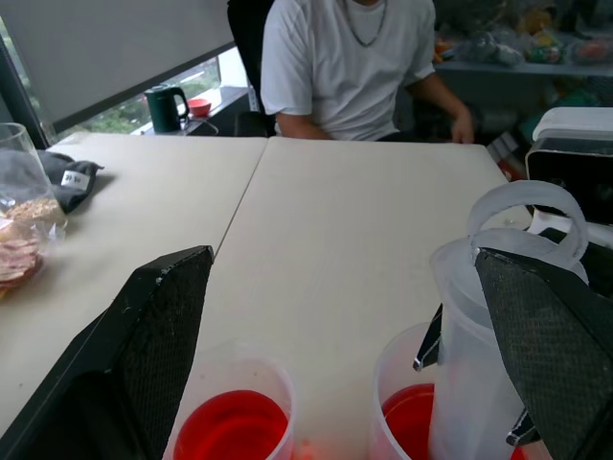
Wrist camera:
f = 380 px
Find the distance between point (594, 319) and the camera. Answer in mm. Maybe 63 mm.
Give an estimate of the distance between the white shirt located at (346, 57) and point (436, 388). Answer in mm. About 889 mm, straight-line.
Pick the farther one: the smaller cup located at (232, 418) or the white shirt located at (346, 57). The white shirt is farther.
Kindly provide the distance between the smaller cup located at (232, 418) and point (240, 33). Answer in mm. Estimated: 1064 mm.
hey which is further back, point (537, 30) or point (186, 235) It's point (537, 30).
Depth estimate for point (573, 47), please. Answer in mm. That's 1242 mm.
camera to point (436, 388) longer than camera to point (240, 33)? no
If I'm looking through this camera, how far away is point (503, 195)? Answer in mm. It's 113 mm away.
